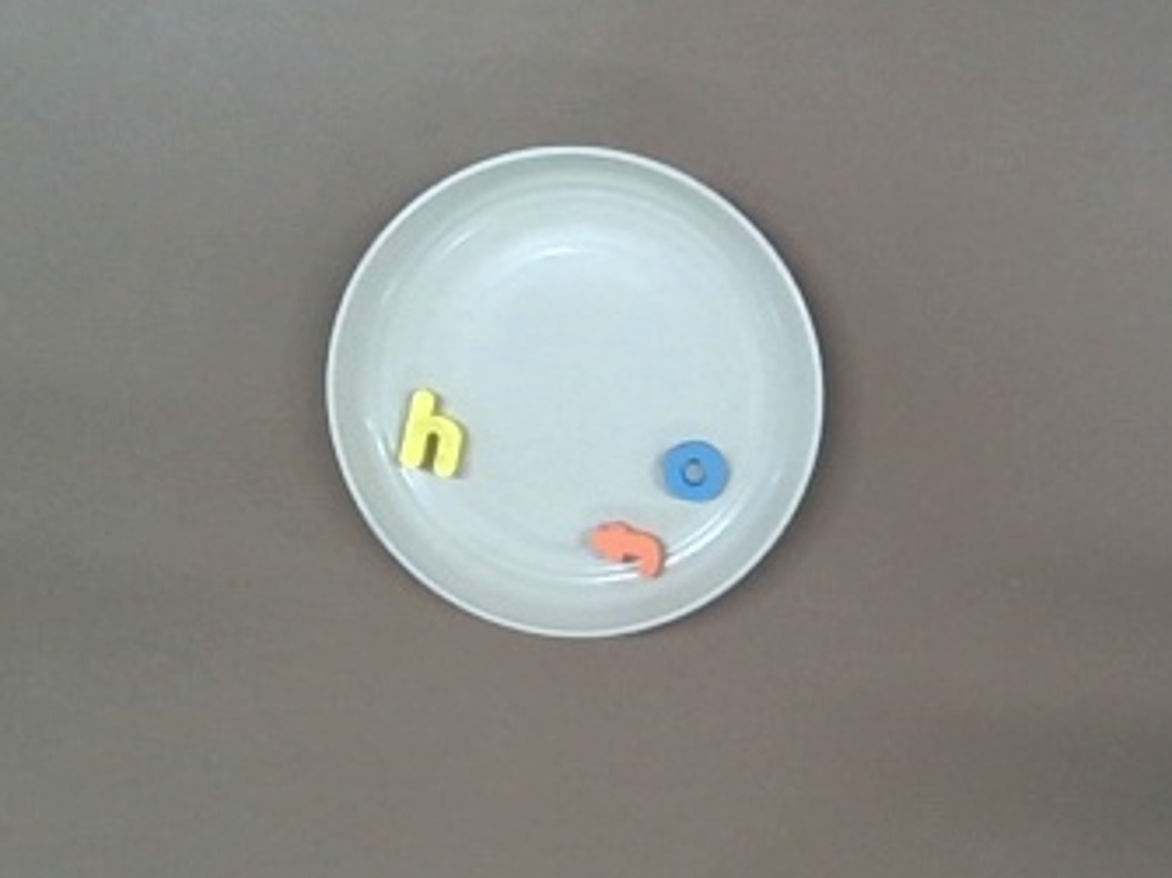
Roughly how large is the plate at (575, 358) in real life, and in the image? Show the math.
Actual span ≈ 19.8 cm
Edge pixels: (330, 391), (820, 391)
Apparent span = 820 − 330 = 490 px
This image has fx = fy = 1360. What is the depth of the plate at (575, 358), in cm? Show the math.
Depth = focal length × actual span ÷ apparent span = 1360 × 19.8 ÷ 490 = 55.0 cm
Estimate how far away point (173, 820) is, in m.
0.610
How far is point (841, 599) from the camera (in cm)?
57.8
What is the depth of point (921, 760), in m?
0.590
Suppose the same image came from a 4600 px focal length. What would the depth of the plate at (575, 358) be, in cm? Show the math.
Depth = focal length × actual span ÷ apparent span = 4600 × 19.8 ÷ 490 = 185.9 cm
